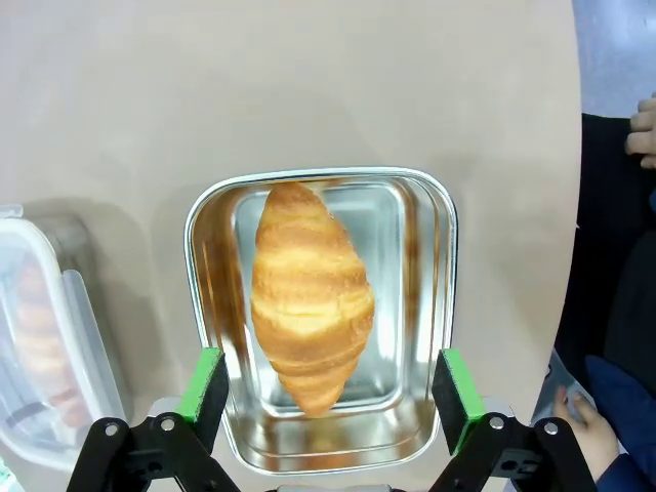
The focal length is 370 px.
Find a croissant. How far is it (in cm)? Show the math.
Position in the image: (310, 295)
Endpoints: (251, 296), (374, 305)
Size in pixels = sqrt((374 - 251)**2 + (305 - 296)**2) = 123 px
True size ~ 6.5 cm
Distance from the camera = focal length * true size / size in pixels = 370 * 6.5 / 123 = 19.6 cm
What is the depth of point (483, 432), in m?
0.084
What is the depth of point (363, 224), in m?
0.218
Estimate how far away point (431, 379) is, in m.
0.212
